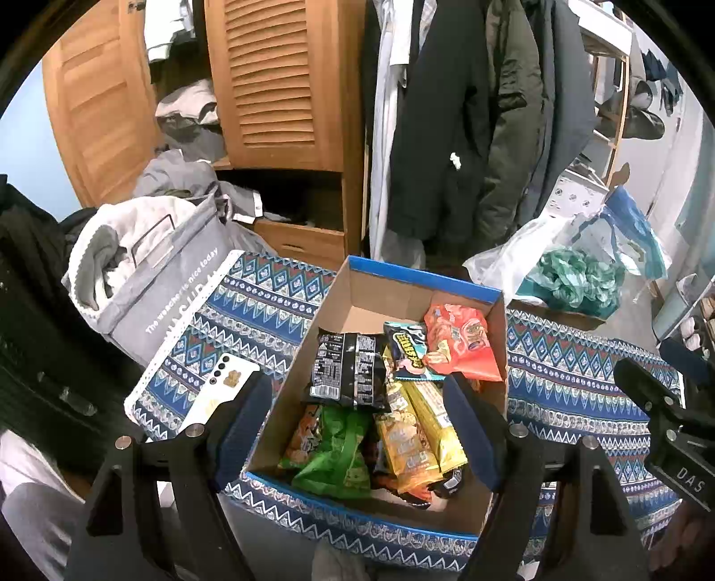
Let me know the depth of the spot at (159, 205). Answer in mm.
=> Approximately 421 millimetres.
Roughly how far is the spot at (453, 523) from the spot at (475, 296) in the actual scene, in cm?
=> Approximately 29.5 centimetres.
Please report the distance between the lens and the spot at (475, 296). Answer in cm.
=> Approximately 35.3 centimetres.
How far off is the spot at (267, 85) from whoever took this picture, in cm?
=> Approximately 50.9 centimetres.
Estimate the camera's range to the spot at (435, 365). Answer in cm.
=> Approximately 27.2 centimetres.
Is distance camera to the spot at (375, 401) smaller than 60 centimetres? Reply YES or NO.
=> YES.
